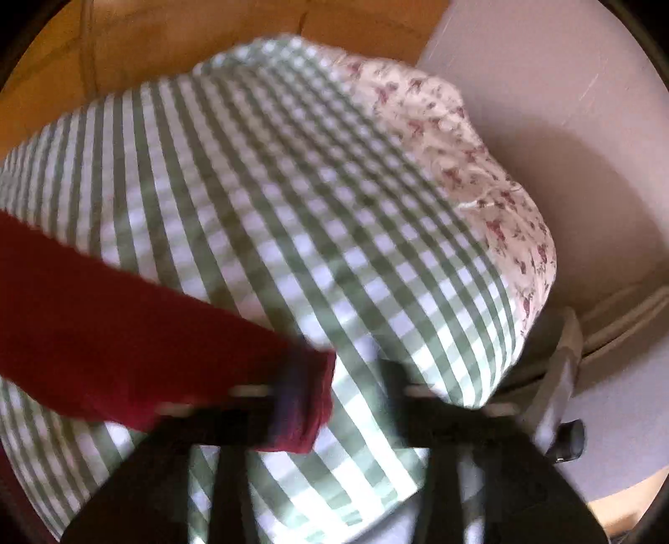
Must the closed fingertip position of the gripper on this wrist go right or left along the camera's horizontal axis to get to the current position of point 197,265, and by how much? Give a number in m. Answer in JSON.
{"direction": "left", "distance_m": 0.086}

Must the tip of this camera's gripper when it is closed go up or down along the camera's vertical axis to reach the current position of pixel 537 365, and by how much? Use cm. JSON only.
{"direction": "down", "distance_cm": 21.1}

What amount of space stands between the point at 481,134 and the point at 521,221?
1.221 feet

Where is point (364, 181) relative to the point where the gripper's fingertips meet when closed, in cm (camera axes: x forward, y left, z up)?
(10.5, -3.0, 12.9)

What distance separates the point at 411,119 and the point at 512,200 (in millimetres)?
218

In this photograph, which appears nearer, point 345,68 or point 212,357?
point 212,357

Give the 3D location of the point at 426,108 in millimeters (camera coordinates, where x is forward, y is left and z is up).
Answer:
(404, -184, 333)

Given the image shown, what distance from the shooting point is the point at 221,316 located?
12.8cm

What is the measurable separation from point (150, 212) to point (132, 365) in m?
0.117

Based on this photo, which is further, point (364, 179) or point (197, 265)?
point (364, 179)

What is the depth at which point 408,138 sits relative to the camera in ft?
1.098

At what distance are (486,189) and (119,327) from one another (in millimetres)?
421

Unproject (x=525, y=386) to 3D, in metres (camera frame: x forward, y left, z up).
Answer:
(0.537, -0.550, -0.305)

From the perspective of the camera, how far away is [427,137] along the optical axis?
35.8cm

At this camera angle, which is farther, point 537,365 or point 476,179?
point 537,365

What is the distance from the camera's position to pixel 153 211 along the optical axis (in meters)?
0.154

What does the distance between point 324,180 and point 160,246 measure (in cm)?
14.5

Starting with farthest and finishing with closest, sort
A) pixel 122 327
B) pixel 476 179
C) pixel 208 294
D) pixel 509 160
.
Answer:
pixel 509 160, pixel 476 179, pixel 208 294, pixel 122 327

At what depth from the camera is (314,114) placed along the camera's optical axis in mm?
275

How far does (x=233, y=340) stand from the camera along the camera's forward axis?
0.120 m

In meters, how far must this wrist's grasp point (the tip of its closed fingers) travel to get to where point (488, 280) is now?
0.181

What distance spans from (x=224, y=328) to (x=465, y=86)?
0.763 meters

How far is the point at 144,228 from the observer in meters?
0.147

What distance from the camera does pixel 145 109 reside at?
20.6 centimetres

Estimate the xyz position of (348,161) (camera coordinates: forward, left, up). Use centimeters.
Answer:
(24.4, -1.6, 11.9)

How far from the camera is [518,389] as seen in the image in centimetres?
55.5

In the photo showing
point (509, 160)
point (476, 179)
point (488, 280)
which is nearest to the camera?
point (488, 280)
